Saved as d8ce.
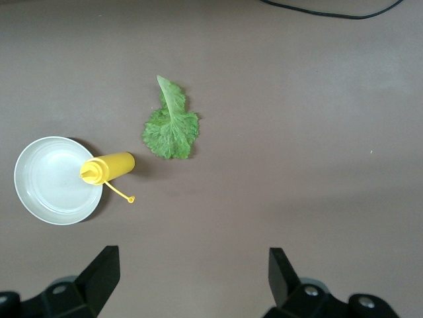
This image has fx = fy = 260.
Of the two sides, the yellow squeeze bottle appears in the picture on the left.
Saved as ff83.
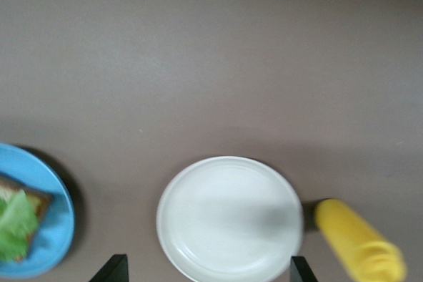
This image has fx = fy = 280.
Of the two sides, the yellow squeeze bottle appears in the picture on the right.
